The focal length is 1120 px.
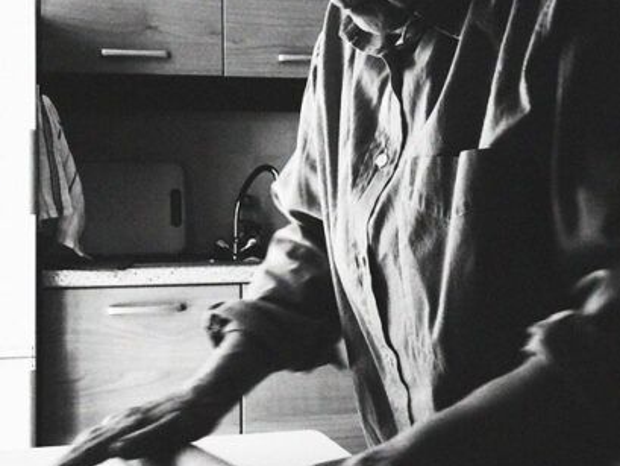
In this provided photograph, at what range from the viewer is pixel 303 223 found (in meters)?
1.11

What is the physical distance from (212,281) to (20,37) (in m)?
0.73

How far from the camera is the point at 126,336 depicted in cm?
273

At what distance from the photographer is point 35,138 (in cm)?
259

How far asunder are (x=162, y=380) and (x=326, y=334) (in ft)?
5.76

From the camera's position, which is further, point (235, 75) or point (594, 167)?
point (235, 75)

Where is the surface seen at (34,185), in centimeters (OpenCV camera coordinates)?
(-63, -11, 259)

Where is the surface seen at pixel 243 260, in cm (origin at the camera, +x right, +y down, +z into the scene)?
(-17, 7, 296)

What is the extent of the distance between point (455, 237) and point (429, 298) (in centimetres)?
7

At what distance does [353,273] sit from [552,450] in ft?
1.02

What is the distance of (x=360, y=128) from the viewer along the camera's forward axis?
3.17 ft

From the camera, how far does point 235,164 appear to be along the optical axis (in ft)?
10.9

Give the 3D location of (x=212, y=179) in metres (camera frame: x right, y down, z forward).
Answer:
(-0.29, -0.16, 3.32)

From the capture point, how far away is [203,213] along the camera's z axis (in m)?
3.32

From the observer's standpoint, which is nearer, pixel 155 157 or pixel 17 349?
pixel 17 349

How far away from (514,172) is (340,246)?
0.80 ft

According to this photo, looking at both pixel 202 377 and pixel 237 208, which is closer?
pixel 202 377

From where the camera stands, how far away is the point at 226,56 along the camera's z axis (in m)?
2.99

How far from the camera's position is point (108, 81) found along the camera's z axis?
9.96 feet

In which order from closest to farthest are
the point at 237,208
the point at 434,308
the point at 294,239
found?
the point at 434,308 < the point at 294,239 < the point at 237,208

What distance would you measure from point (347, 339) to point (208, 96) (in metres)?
2.28

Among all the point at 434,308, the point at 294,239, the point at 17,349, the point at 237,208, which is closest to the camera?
the point at 434,308

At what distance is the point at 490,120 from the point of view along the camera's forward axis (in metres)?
0.77
